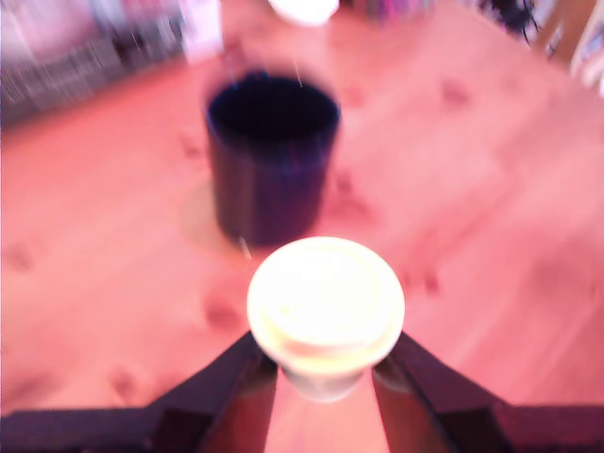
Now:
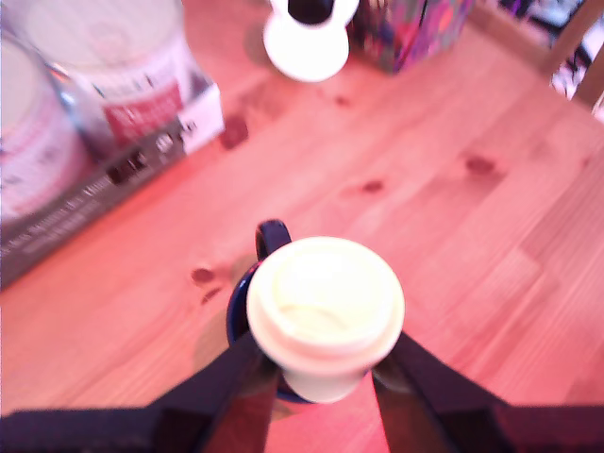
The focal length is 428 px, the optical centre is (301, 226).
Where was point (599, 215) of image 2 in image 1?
[566, 140]
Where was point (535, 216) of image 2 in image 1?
[504, 135]
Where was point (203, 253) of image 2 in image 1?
[192, 131]
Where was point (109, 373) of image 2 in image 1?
[91, 207]
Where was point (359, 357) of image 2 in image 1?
moved
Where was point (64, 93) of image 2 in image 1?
out of view
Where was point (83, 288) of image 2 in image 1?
[78, 144]
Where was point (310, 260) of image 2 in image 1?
moved
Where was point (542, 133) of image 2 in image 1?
[513, 78]
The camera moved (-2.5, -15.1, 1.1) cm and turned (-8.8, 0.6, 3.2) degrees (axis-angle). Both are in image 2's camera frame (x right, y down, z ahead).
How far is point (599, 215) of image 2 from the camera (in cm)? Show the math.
In image 1: (566, 140)
Lens distortion: small
Corrected for the turn = (566, 140) rotated by (8.8, -0.6, -3.2) degrees = (565, 54)
Shift in y = 54 - 215 = -161 px
Pixels from centre = 54 - 226 = -172 px
Depth = (focal length × move down - pixels from centre × move ahead) / shift = (428 × (-15.1) - (-172) × 1.1) / (-161) = (-6462.8 - (-189.2)) / (-161) = -6273.6 / (-161) = 39.0 cm
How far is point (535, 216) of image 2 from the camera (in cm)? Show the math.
In image 1: (504, 135)
Lens distortion: small
Corrected for the turn = (504, 135) rotated by (8.8, -0.6, -3.2) degrees = (501, 52)
Shift in y = 52 - 216 = -164 px
Pixels from centre = 52 - 226 = -174 px
Depth = (focal length × move down - pixels from centre × move ahead) / shift = (428 × (-15.1) - (-174) × 1.1) / (-164) = (-6462.8 - (-191.4)) / (-164) = -6271.4 / (-164) = 38.2 cm
